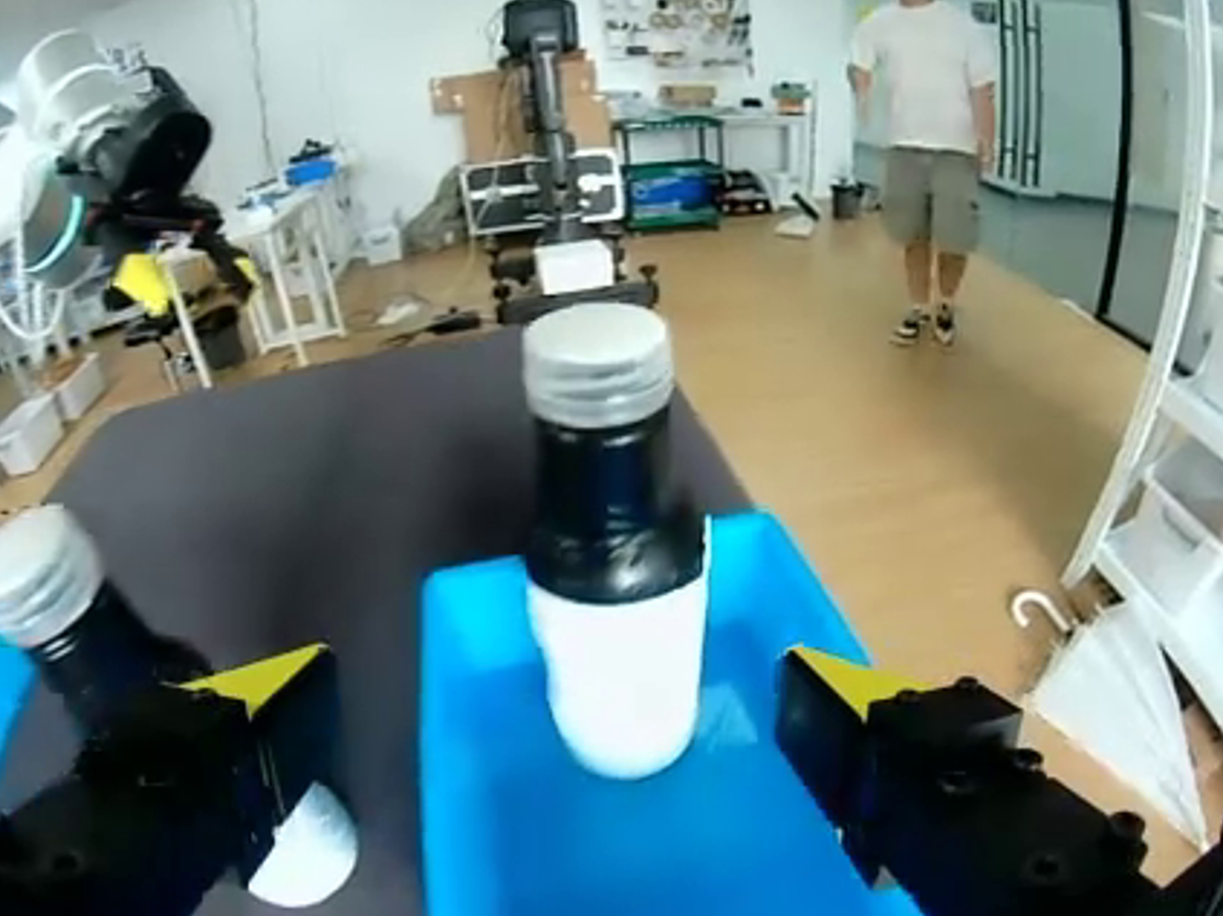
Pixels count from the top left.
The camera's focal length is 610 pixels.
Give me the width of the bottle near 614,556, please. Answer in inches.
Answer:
~2.1in
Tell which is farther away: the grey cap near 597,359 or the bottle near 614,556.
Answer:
the bottle
